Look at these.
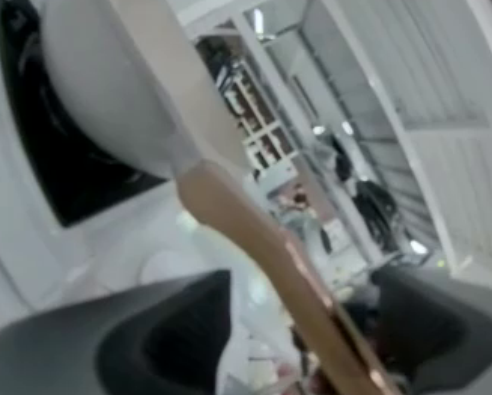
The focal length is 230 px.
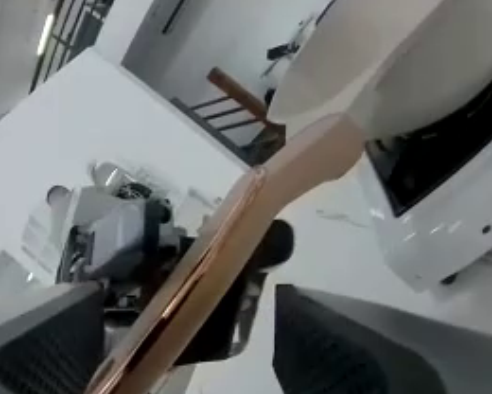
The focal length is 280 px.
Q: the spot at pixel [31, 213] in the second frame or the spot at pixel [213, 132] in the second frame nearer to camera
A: spot at pixel [213, 132] in the second frame
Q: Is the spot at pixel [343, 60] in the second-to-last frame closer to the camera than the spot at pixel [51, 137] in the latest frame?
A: yes
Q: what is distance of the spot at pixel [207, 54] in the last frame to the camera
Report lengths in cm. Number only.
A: 400.0
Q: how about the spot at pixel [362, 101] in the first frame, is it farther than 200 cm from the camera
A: no
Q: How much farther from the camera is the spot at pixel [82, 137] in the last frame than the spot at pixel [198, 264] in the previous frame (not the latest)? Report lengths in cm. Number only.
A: 168.0
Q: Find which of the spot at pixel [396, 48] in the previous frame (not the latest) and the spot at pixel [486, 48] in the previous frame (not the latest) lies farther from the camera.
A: spot at pixel [396, 48] in the previous frame (not the latest)
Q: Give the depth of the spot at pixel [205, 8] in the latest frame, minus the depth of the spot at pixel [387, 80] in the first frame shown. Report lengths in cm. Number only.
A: 158.2
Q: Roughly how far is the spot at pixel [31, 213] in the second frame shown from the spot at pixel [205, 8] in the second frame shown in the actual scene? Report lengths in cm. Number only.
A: 365.1
